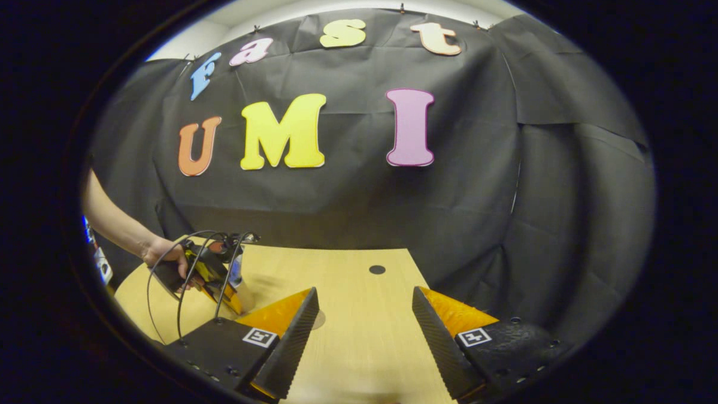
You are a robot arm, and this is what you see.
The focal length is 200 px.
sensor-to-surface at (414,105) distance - 55.5 centimetres
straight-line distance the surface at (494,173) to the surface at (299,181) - 71.6 centimetres
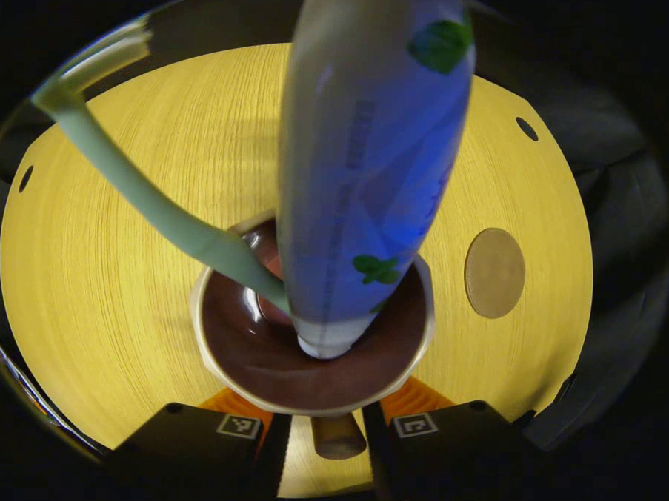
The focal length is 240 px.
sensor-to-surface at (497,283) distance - 25.5 centimetres
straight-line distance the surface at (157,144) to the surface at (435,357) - 44.9 centimetres
